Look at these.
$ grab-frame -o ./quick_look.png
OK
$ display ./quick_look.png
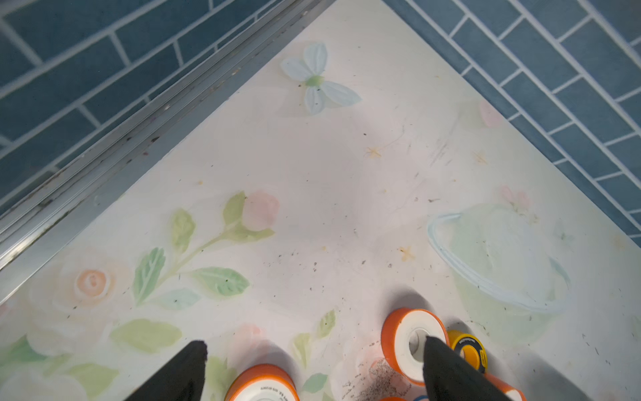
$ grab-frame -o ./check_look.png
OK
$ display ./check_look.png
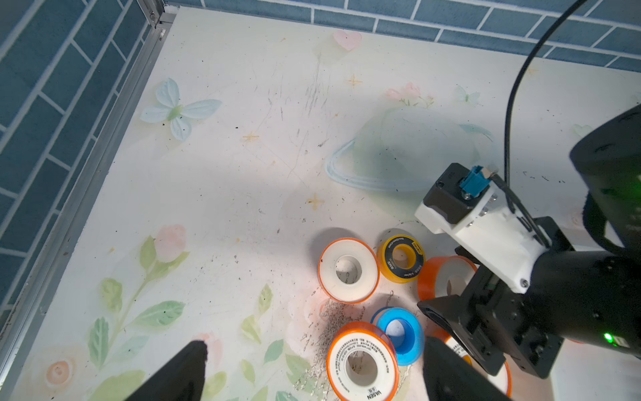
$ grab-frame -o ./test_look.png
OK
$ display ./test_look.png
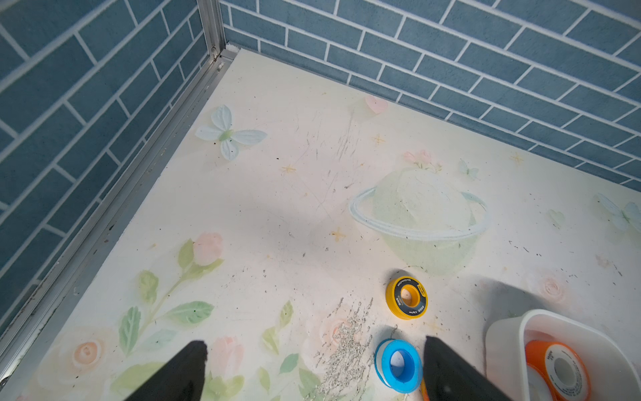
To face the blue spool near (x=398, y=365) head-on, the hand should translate 11.3 cm right and 21.2 cm down.
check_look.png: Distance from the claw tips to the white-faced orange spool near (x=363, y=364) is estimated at 19.7 cm.
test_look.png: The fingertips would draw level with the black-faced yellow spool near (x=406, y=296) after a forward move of 18.3 cm.
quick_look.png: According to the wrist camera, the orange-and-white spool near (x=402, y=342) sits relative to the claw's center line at 13.5 cm down.
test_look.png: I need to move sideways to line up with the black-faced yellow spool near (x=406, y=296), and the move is 13.8 cm right.
